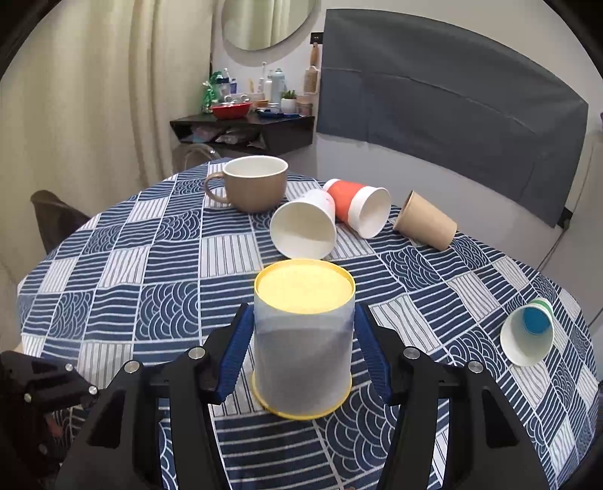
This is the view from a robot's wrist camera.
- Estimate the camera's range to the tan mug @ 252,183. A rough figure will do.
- 298 millimeters
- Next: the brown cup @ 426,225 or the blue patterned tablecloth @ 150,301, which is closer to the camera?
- the blue patterned tablecloth
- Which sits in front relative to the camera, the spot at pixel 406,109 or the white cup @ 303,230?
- the white cup @ 303,230
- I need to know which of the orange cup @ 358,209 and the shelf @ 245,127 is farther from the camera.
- the shelf
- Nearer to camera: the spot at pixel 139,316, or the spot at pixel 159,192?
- the spot at pixel 139,316
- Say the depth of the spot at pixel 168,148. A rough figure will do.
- 932 millimeters
